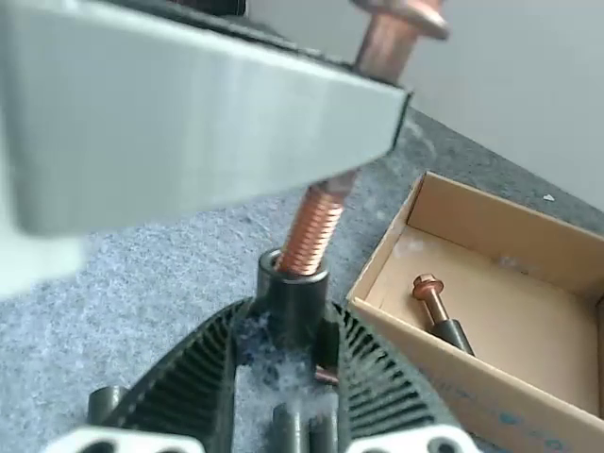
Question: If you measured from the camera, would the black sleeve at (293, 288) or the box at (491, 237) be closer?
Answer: The black sleeve

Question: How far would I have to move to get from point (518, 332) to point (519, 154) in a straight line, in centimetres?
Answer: Roughly 24.4 cm

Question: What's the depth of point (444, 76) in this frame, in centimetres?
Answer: Roughly 48.6 cm

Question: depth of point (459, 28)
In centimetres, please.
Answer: Roughly 45.3 cm

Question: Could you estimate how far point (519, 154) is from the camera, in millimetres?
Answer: Roughly 457 mm

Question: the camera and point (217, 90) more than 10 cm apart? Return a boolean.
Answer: False

